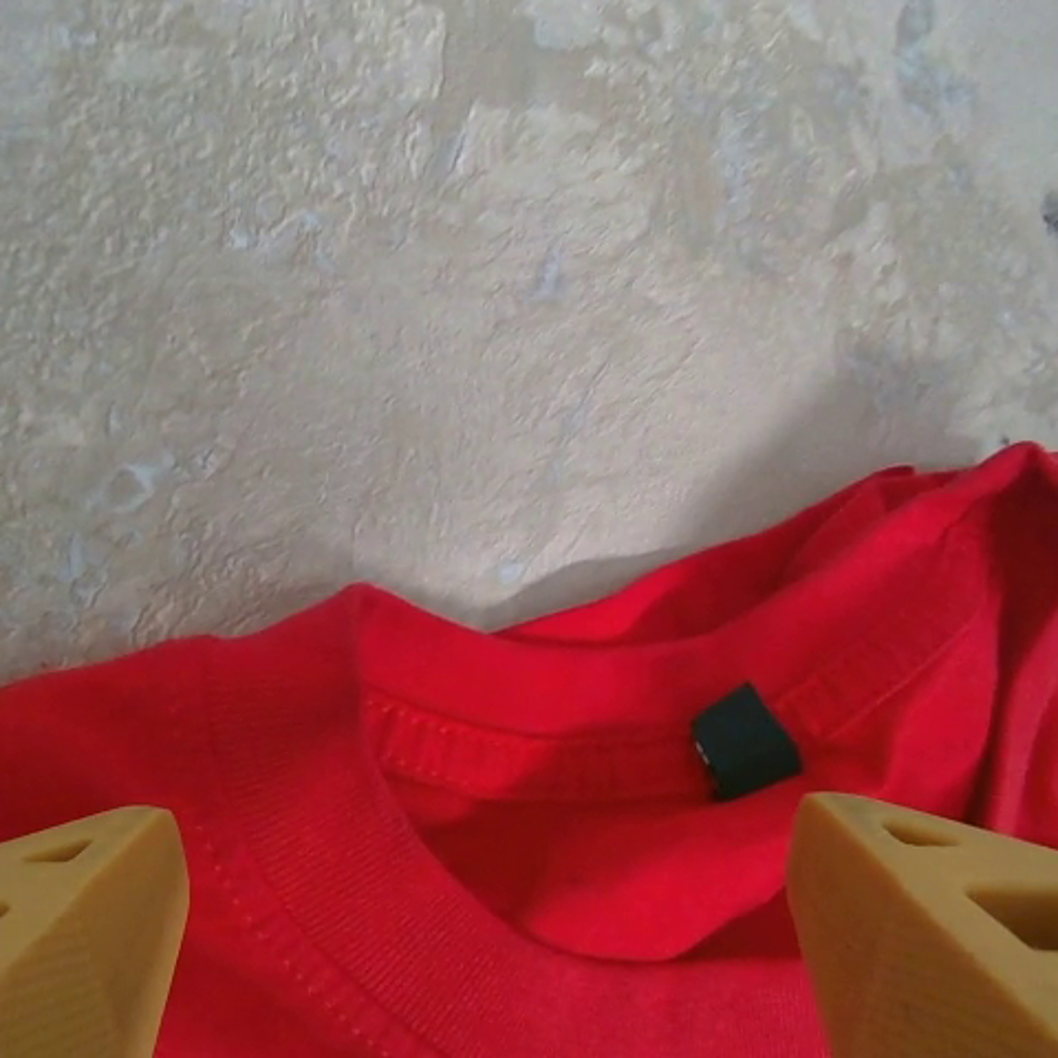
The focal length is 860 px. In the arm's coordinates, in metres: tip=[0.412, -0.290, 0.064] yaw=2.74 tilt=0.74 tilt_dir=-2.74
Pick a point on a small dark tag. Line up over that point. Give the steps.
Small dark tag: at (746, 739)
Where the gripper would land: (378, 786)
Gap right in the picture ≈ 0.066 m
Gap up in the picture ≈ 0.000 m
Picture right, in the arm's axes = (cos(yaw), sin(yaw)) = (cos(2.74), sin(2.74)) = (-0.920, 0.391)
Picture up, in the arm's axes = (-sin(yaw), cos(yaw)) = (-0.391, -0.920)
Move = gap right × picture right + gap up × picture up = 0.066 × (-0.920, 0.391) + 0.000 × (-0.391, -0.920) = (-0.061, 0.026) m
Goal = tip + move = (0.412, -0.290) + (-0.061, 0.026) = (0.351, -0.264) m
Length of the move = √((-0.061)² + 0.026²) = 0.066 m
Lined up before the move (within 0.02 m)? 0.066 ≥ 0.02, so no
